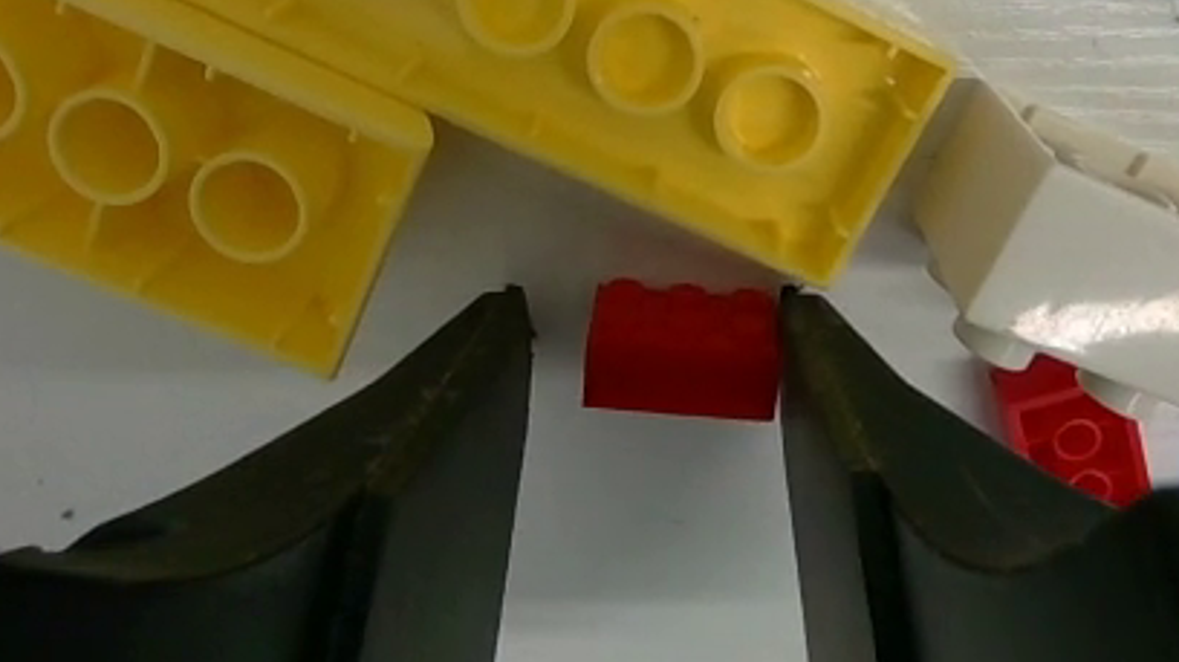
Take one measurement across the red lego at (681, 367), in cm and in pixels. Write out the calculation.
Actual size ~ 1.7 cm
Edges: (678, 415), (689, 285)
Size in the image = sqrt((689 - 678)**2 + (415 - 285)**2) = 130 px
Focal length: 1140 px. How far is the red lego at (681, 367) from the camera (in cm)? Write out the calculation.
Depth = focal length * actual size / size in the image = 1140 * 1.7 / 130 = 14.9 cm
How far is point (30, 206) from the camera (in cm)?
12.6
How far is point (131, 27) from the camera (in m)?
0.115
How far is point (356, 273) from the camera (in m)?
0.125
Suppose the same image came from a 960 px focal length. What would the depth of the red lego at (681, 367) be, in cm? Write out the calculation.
Depth = focal length * actual size / size in the image = 960 * 1.7 / 130 = 12.6 cm
